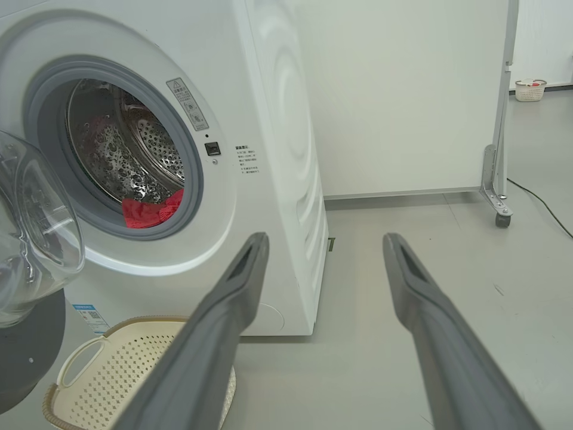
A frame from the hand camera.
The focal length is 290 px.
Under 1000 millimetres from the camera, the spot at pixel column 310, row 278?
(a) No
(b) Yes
b
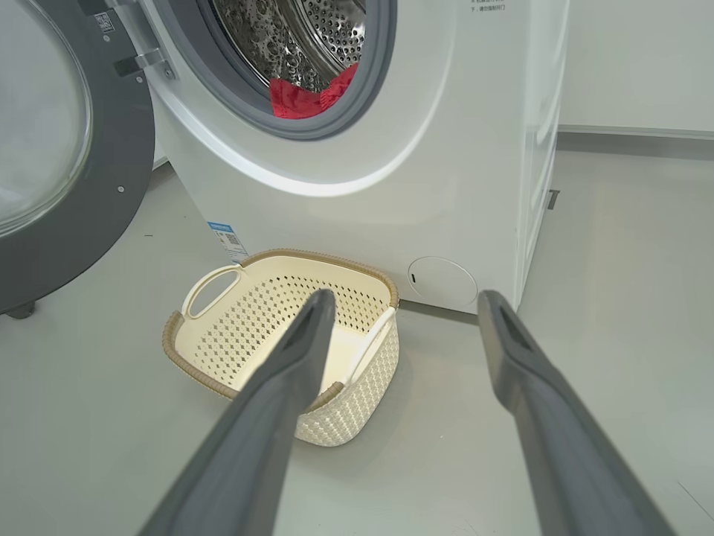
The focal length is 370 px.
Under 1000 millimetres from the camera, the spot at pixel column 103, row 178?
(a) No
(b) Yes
b
